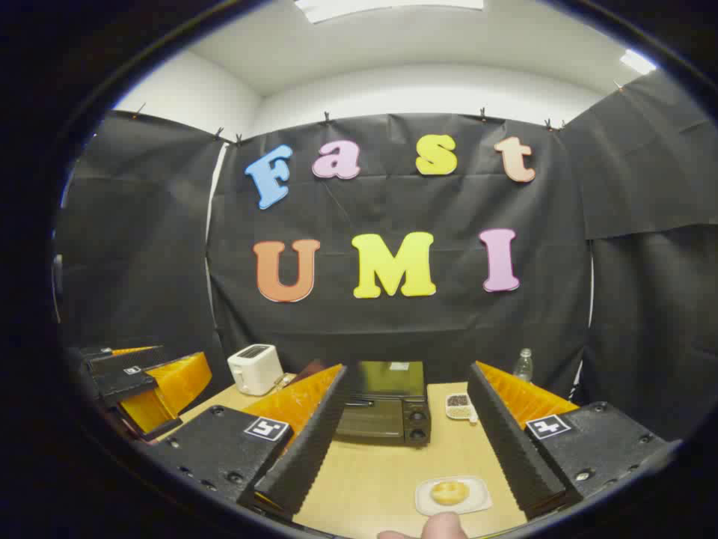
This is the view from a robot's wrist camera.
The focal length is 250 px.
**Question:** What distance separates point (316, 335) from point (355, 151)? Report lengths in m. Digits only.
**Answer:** 0.959

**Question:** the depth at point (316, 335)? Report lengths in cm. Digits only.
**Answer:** 100.3

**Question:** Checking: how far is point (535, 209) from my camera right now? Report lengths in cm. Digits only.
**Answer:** 81.9

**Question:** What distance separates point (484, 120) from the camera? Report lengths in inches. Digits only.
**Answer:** 34.5

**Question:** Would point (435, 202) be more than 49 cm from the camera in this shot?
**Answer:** Yes.

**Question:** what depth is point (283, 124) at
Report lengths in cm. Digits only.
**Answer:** 104.0

